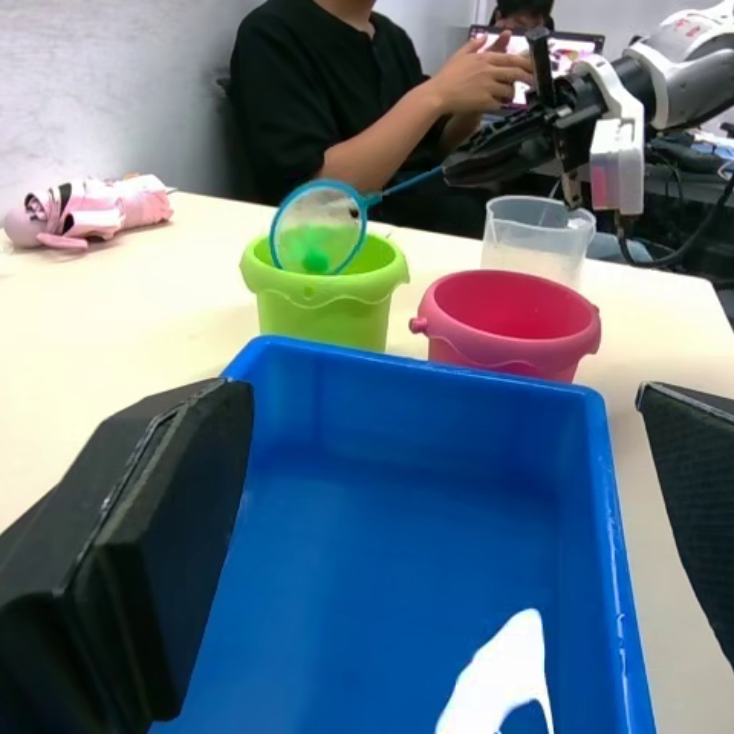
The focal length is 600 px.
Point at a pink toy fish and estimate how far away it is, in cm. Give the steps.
Position in the image: (72, 213)
Endpoints: (8, 234), (165, 190)
Size in the image = √((165 − 8)² + (234 − 190)²) = 163 px
True size ≈ 16.2 cm
Distance from the camera = focal length × true size / size in the image = 600 × 16.2 / 163 = 59.6 cm
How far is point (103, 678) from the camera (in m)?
0.057
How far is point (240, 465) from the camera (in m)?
0.091
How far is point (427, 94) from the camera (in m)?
0.935
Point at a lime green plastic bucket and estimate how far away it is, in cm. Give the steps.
Position in the image: (341, 309)
Endpoints: (242, 272), (390, 296)
Size in the image = √((390 − 242)² + (296 − 272)²) = 150 px
True size ≈ 9.6 cm
Distance from the camera = focal length × true size / size in the image = 600 × 9.6 / 150 = 38.4 cm
